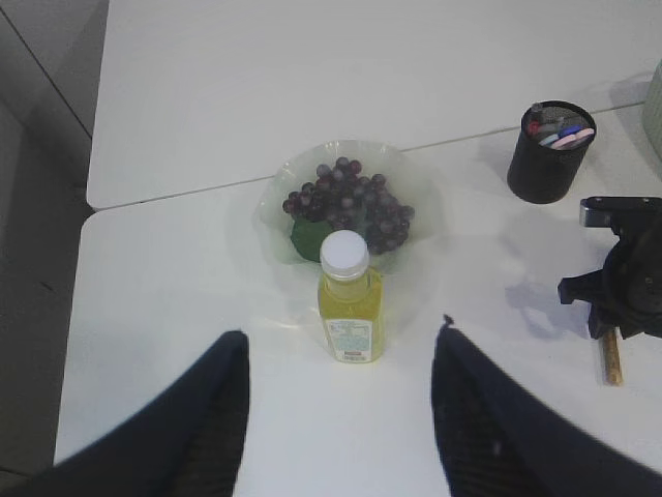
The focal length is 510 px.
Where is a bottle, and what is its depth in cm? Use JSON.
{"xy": [350, 301], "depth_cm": 45.7}
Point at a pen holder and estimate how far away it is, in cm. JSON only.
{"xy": [549, 151], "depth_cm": 58.2}
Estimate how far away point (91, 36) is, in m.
1.160
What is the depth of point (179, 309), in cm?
63.6
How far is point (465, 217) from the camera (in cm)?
66.4
